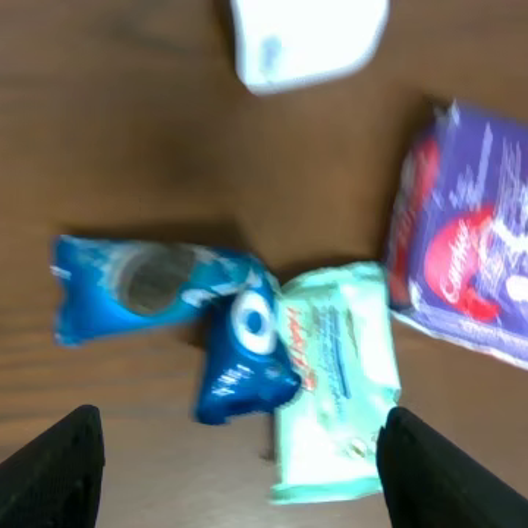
### Relative to my fingertips, how far to the side is the blue snack bag @ [138, 285]? (Unit: centimetres)
Left 5.3 centimeters.

### Robot, is the purple snack packet under 9 centimeters from your finger tips? Write 1 for yes and 0 for no.
0

### Give the along-axis distance from the fingertip plane to the blue snack bag @ [138, 285]. (Unit: centimetres)
15.3 centimeters.

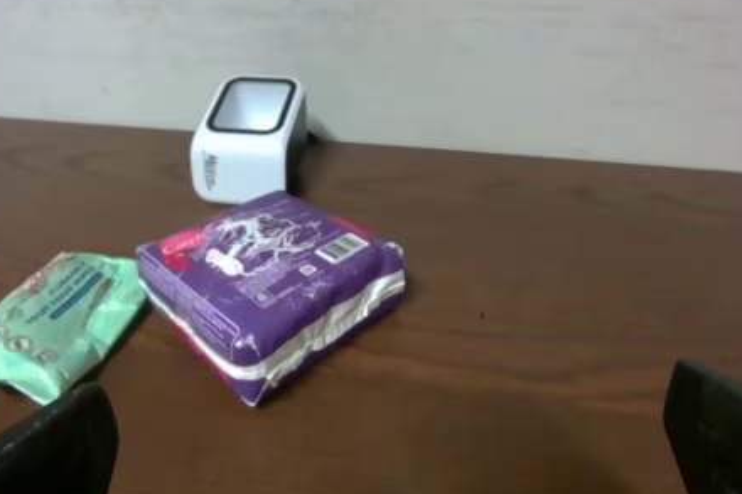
### Relative to my fingertips, how far to the side is the purple pack? (Unit: centimetres)
Left 6.1 centimeters.

### Robot, is the white barcode scanner under 18 centimeters from your finger tips? Write 1 for yes and 0 for no.
0

### Give the along-axis distance from the fingertip plane to the purple pack. (Unit: centimetres)
19.5 centimeters.

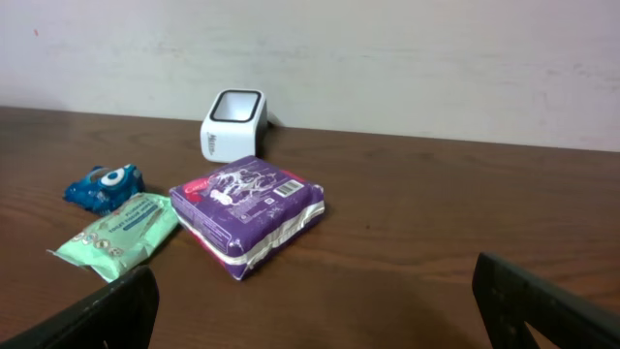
### Relative to my fingertips, how far to the side is the white barcode scanner? (Unit: centimetres)
Left 11.2 centimeters.

### Robot, is the purple pack under 30 centimeters from your finger tips? Write 1 for yes and 0 for no.
1

### Give the along-axis distance from the fingertip plane to the blue snack bag @ [107, 188]. (Unit: centimetres)
23.7 centimeters.

